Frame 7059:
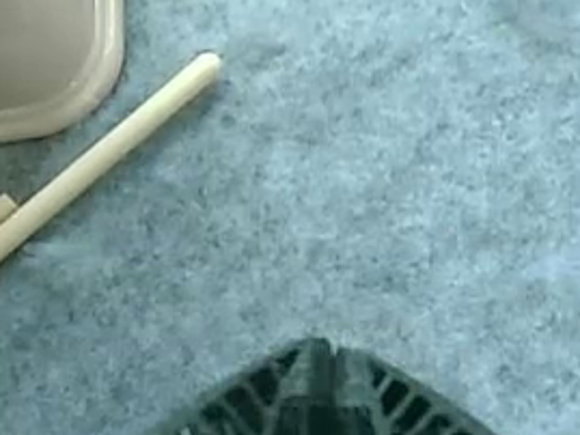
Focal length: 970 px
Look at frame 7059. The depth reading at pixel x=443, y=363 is 17.2 cm.
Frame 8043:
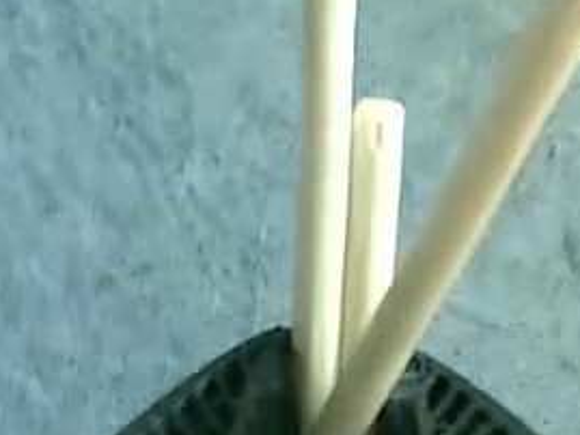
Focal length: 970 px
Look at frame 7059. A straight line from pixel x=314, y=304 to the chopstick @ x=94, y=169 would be 5.5 cm long.
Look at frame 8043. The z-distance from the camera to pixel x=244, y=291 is 27.6 cm.
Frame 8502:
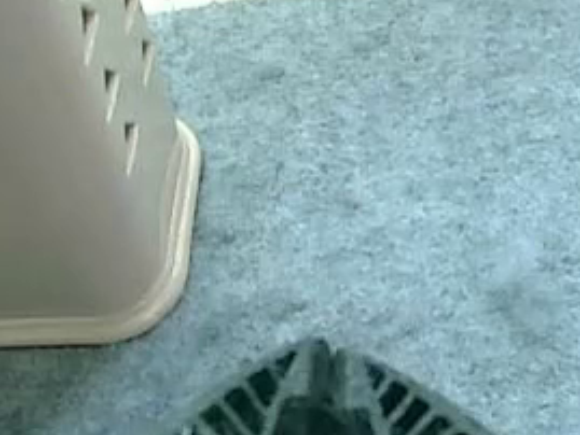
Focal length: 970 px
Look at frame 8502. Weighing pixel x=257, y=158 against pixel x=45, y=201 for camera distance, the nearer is pixel x=45, y=201.
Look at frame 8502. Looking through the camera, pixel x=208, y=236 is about 25.6 cm away.
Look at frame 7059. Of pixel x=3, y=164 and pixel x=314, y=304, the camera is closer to pixel x=314, y=304.
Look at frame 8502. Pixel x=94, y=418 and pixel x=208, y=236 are 5.5 cm apart.
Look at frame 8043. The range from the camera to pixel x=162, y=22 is 29.4 cm.
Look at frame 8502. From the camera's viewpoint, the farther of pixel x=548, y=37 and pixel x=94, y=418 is pixel x=548, y=37.
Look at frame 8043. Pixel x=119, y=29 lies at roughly 29.2 cm from the camera.
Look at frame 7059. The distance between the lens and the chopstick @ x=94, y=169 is 20.2 cm.
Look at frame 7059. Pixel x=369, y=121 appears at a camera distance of 19.6 cm.
